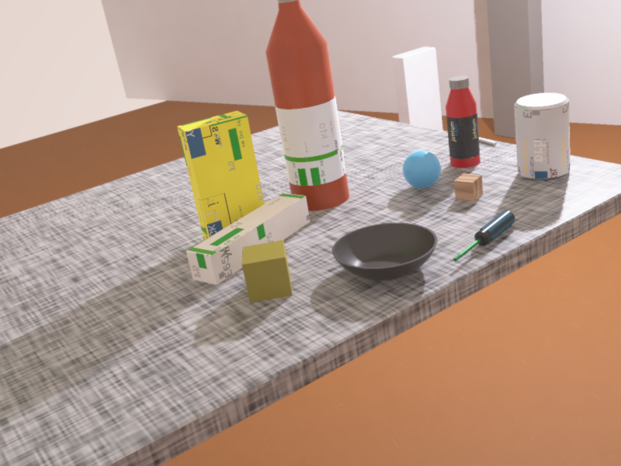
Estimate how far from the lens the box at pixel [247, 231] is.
About 94.6 centimetres from the camera.
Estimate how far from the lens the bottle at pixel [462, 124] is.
About 112.5 centimetres from the camera.
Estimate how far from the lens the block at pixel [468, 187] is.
About 102.1 centimetres from the camera.
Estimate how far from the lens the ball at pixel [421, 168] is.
About 106.7 centimetres from the camera.
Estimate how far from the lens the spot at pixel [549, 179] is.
About 104.9 centimetres from the camera.
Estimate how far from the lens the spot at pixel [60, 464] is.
About 63.8 centimetres from the camera.
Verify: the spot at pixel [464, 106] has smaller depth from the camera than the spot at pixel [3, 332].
nope
